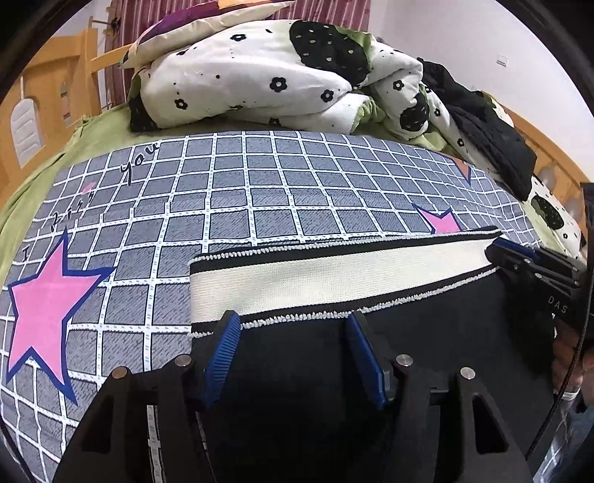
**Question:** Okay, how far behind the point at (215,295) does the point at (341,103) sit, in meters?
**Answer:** 0.215 metres

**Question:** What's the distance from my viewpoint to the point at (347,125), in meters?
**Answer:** 0.345 metres

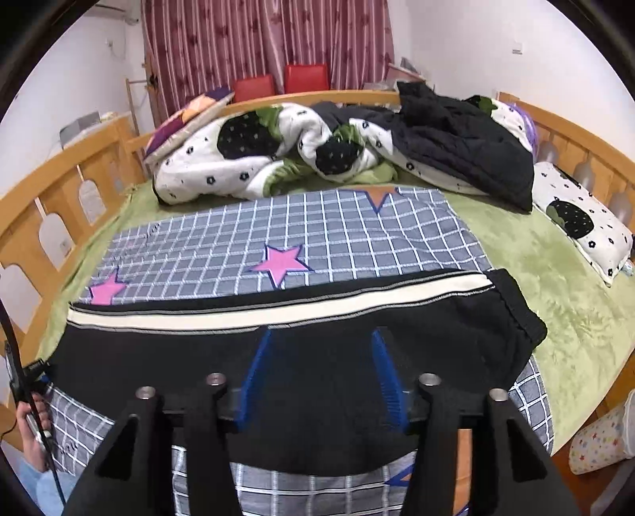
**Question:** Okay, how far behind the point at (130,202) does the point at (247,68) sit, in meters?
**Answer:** 0.750 metres

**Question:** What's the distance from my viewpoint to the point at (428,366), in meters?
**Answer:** 0.276 metres

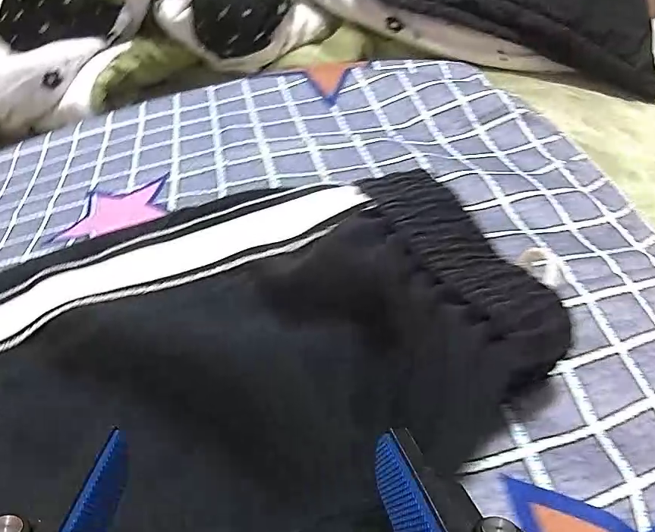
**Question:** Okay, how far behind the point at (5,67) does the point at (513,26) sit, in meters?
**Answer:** 0.115 metres

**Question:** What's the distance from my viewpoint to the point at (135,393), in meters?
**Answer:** 0.202 metres

